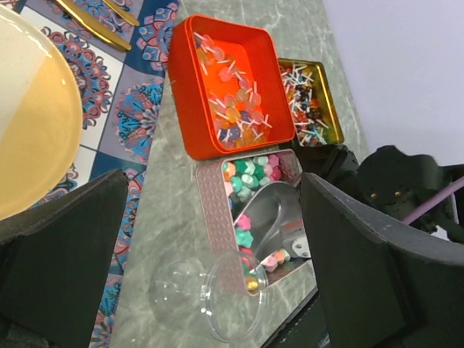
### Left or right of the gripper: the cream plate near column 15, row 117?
Left

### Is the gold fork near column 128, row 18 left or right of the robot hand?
Left

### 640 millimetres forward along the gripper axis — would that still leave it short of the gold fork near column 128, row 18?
Nope

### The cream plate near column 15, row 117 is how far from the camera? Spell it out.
Three hundred eight millimetres

